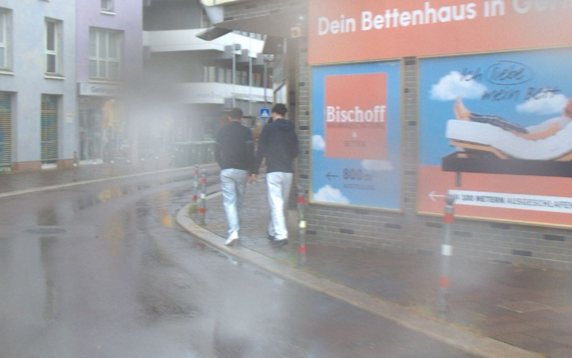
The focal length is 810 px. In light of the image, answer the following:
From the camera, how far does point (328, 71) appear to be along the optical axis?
1111 centimetres

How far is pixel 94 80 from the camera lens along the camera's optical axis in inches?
1338

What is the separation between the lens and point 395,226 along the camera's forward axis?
34.3 feet

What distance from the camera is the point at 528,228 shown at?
916cm

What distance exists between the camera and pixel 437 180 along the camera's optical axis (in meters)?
9.95

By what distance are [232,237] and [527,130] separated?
422cm

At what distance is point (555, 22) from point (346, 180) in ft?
11.3

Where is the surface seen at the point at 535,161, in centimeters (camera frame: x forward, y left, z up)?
(903, -272, 19)

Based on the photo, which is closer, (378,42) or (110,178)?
(378,42)

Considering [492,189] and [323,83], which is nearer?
[492,189]

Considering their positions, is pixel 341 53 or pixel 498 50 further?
pixel 341 53

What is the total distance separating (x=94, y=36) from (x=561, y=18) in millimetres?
28239

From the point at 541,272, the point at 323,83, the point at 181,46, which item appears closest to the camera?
the point at 541,272

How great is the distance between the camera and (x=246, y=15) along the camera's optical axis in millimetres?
12255

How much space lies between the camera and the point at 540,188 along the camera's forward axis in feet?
29.7

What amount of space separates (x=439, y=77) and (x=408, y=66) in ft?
1.48

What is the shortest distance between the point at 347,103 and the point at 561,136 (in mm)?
2994

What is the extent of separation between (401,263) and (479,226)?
1190 millimetres

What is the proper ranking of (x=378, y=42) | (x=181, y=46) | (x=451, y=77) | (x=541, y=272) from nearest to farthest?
1. (x=541, y=272)
2. (x=451, y=77)
3. (x=378, y=42)
4. (x=181, y=46)

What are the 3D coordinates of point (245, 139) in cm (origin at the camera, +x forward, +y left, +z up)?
(1139, 57, 53)

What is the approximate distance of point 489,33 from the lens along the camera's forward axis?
935cm

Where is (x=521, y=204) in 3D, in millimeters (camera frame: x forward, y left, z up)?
(9204, -2607, -259)

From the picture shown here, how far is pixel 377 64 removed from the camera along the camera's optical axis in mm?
10490
